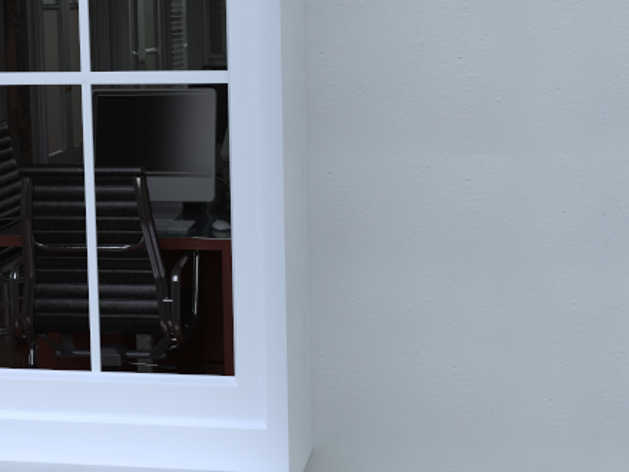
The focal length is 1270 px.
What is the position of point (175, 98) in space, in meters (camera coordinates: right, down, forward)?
(-0.52, -0.51, 4.69)

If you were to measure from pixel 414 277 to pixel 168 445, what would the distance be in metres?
0.55

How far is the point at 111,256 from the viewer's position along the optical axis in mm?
4216

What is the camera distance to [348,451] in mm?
2466

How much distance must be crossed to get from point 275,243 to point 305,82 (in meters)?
0.31

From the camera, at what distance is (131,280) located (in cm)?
425

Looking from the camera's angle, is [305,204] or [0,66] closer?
[305,204]

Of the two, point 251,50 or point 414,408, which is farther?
point 414,408

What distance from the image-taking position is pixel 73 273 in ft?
14.0

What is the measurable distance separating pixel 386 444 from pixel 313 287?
33cm

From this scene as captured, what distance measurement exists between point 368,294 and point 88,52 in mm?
689

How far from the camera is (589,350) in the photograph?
236 cm

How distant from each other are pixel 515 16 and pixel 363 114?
0.33 m

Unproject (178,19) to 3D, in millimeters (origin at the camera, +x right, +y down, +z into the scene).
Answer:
(-1044, -1658, 9614)

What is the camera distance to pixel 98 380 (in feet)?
7.83

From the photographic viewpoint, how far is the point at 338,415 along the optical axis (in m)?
2.46

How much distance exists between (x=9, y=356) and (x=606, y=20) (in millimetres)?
3965

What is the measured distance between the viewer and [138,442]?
93.8 inches

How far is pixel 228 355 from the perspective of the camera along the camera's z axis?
174 inches

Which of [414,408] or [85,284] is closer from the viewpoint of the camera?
[414,408]

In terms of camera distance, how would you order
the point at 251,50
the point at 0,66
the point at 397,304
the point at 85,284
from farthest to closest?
the point at 0,66 > the point at 85,284 > the point at 397,304 > the point at 251,50

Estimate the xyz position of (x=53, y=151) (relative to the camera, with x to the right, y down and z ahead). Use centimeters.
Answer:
(-149, -48, 721)

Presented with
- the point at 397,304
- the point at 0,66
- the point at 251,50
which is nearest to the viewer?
the point at 251,50
